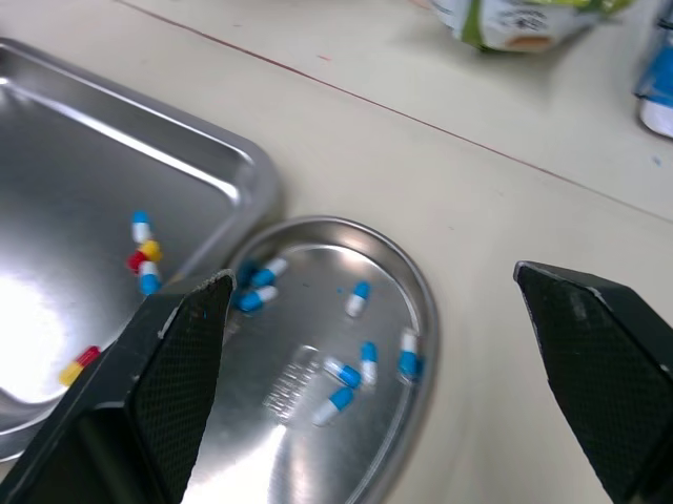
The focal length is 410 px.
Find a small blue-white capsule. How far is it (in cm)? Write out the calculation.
Location: (355, 301)
Opposite edges: (349, 315), (366, 282)
Size in the image = sqrt((366 - 349)^2 + (315 - 282)^2) = 37 px
Real size: about 1.9 cm
Depth = focal length * real size / size in the image = 410 * 1.9 / 37 = 21.1 cm
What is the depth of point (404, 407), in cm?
18.1
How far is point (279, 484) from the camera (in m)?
0.17
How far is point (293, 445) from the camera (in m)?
0.18
